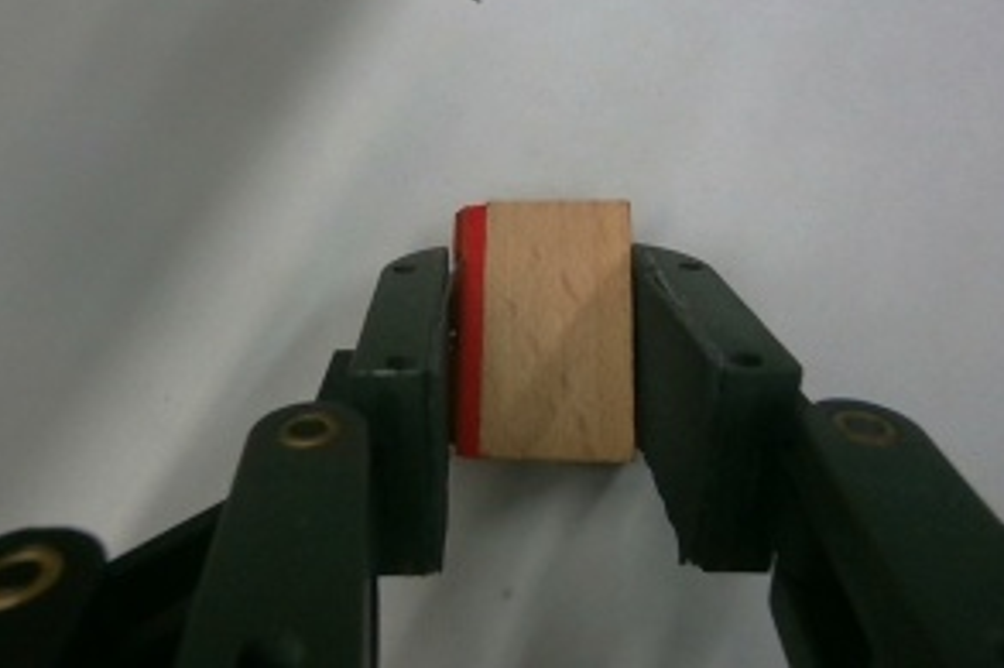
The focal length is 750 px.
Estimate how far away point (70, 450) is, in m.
0.12
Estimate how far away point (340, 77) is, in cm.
13.0
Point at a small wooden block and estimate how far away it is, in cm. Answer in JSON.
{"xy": [543, 327], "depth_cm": 8.7}
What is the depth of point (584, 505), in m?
0.11
